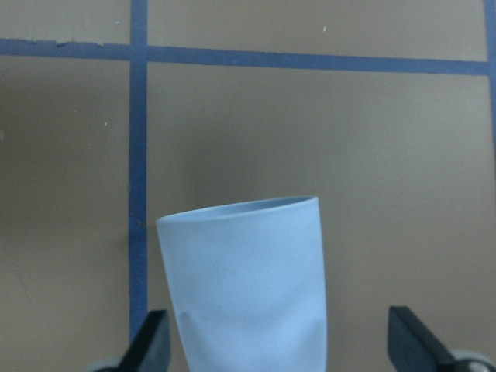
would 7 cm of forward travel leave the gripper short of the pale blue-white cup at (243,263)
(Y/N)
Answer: N
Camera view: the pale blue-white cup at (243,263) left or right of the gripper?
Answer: left
